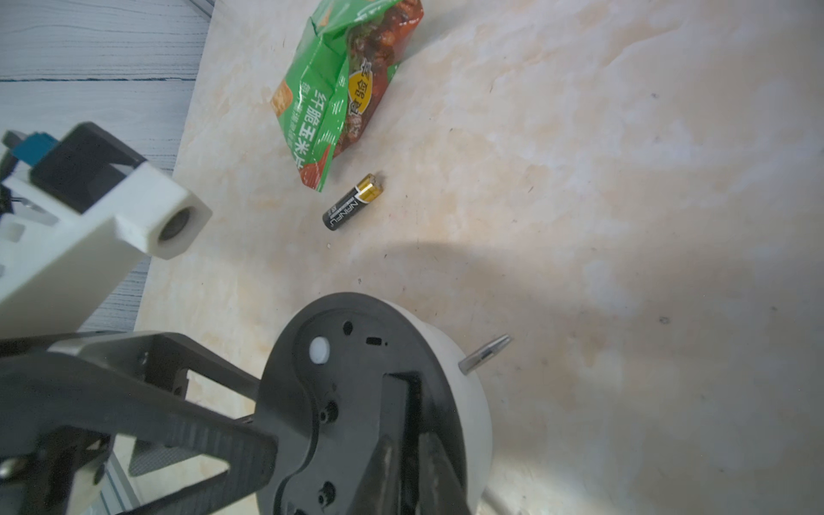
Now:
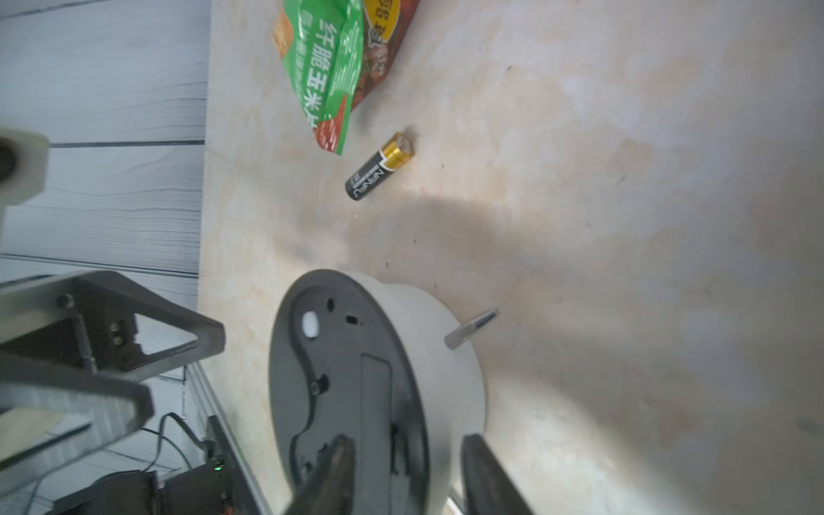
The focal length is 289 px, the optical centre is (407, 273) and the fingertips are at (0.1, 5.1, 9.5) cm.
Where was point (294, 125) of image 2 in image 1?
[272, 180]
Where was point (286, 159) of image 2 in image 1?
[260, 208]
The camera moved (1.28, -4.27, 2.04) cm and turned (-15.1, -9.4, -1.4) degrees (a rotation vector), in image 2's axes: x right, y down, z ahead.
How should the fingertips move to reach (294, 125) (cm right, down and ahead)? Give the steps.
Match in image 1: (272, 180)
Lens distortion: small, but non-square pixels can throw off triangulation
Estimated depth ≈ 25.8 cm
Right of the camera ≈ -10.2 cm
Down from the camera ≈ -12.3 cm
Offset = (right, down, depth) - fingertips = (-10.2, -12.3, 25.8) - (0.1, 5.1, 9.5) = (-10.3, -17.4, 16.3) cm
Would the fingertips close on that exact spot? no
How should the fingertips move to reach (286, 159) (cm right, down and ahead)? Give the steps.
Match in image 1: (260, 208)
Lens distortion: small
Without the rotation = (260, 208) rotated by (15.1, 9.4, 1.4) degrees = (307, 125)
Disparity in y = 125 - 159 = -34 px
Pixels from centre = 125 - 273 = -148 px
Depth = (focal length * move down - pixels from centre * move ahead) / disparity = (289 * (-4.27) - (-148) * 2.04) / (-34) = (-1234.03 - (-301.92)) / (-34) = -932.11 / (-34) = 27.4 cm
Right of the camera ≈ -11.5 cm
Down from the camera ≈ -10.1 cm
Offset = (right, down, depth) - fingertips = (-11.5, -10.1, 27.4) - (0.1, 5.1, 9.5) = (-11.6, -15.2, 17.9) cm
Would the fingertips close on that exact spot? no
